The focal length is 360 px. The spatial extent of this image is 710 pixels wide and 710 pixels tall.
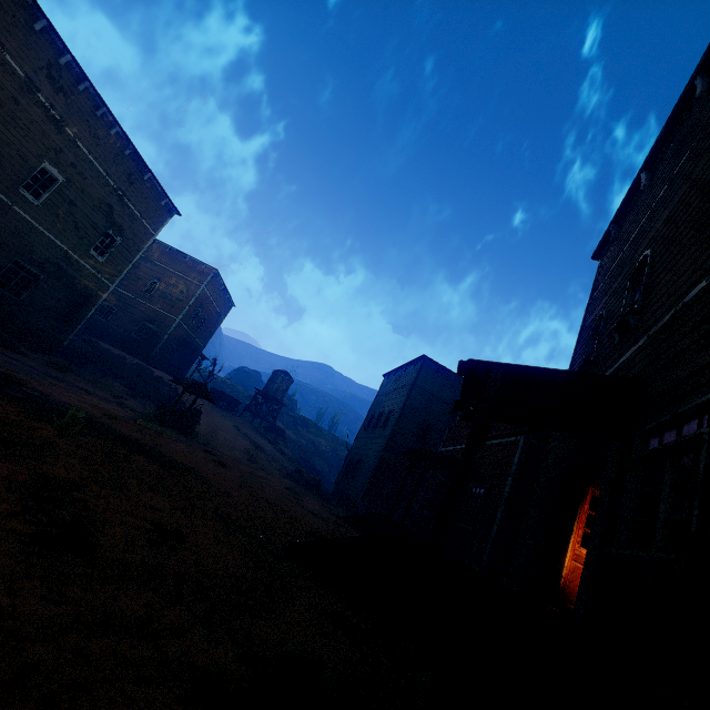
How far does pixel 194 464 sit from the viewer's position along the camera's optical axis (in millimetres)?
9086

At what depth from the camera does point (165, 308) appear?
108 feet

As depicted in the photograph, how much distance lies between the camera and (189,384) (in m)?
15.6

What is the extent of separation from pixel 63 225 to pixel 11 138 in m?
3.78

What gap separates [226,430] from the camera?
2525cm

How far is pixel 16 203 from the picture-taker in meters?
14.9

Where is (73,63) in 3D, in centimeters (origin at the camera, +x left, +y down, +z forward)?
(1168, -1209, 1474)

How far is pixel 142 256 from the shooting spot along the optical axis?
3434 cm

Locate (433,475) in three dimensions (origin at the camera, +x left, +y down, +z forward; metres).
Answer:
(-3.92, 6.03, 17.80)

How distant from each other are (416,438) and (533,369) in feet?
60.4

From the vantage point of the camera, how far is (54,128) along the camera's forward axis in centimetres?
1504

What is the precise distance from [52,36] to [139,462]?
1808 cm

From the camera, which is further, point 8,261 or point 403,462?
point 403,462

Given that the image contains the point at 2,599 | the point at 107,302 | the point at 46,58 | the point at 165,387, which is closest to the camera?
the point at 2,599

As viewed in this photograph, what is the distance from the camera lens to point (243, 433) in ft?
95.7

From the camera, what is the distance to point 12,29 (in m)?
12.8

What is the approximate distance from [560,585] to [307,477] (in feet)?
64.9

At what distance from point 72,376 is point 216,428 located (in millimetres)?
9231

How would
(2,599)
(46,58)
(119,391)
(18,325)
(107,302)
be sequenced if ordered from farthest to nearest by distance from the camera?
(107,302) > (119,391) > (18,325) > (46,58) > (2,599)

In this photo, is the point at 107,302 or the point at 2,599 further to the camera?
the point at 107,302

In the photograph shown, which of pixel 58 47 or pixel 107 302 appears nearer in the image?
pixel 58 47

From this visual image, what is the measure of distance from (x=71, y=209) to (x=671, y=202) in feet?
72.9

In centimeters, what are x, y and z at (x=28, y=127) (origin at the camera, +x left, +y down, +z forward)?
(1309, -914, 1423)
